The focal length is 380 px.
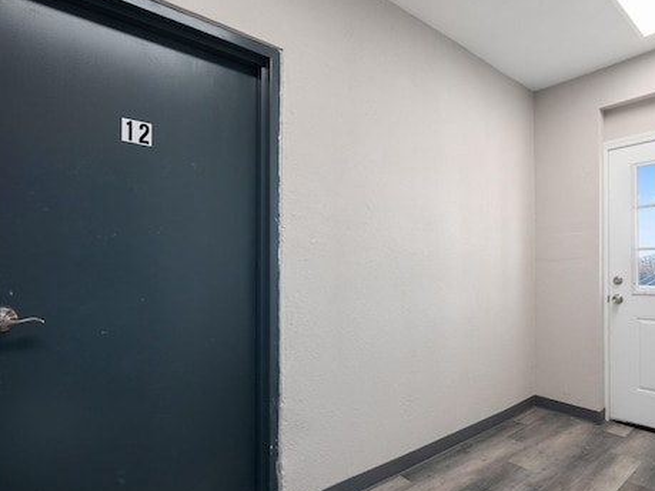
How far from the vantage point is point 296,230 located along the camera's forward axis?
1.82 meters

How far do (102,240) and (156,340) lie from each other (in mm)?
416

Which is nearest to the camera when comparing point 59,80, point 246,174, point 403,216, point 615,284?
point 59,80

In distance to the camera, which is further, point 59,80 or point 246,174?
point 246,174

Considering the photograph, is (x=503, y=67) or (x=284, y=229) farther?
(x=503, y=67)

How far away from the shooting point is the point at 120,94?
1591mm

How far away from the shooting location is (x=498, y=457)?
7.16 feet

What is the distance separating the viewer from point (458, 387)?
2438 millimetres

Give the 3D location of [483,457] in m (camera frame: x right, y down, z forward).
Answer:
(0.99, 1.34, 2.20)

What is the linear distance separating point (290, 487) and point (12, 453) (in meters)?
1.02

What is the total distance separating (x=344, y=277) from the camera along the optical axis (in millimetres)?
1949

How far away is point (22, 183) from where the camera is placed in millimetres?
1407

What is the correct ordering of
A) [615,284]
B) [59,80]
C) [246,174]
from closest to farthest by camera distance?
[59,80], [246,174], [615,284]

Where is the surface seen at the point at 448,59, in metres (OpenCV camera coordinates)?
(0.82, -1.22, 2.58)

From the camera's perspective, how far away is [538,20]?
234 centimetres

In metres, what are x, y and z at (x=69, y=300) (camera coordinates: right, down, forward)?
(-0.87, 0.20, 1.44)

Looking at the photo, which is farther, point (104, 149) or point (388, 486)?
point (388, 486)

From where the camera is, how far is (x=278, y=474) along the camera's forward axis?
1.68m

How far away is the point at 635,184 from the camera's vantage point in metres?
2.64

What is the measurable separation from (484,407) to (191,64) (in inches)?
106

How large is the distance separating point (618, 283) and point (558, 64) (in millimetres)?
1709

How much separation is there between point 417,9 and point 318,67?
0.86 meters

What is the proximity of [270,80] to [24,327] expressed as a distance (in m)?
1.32
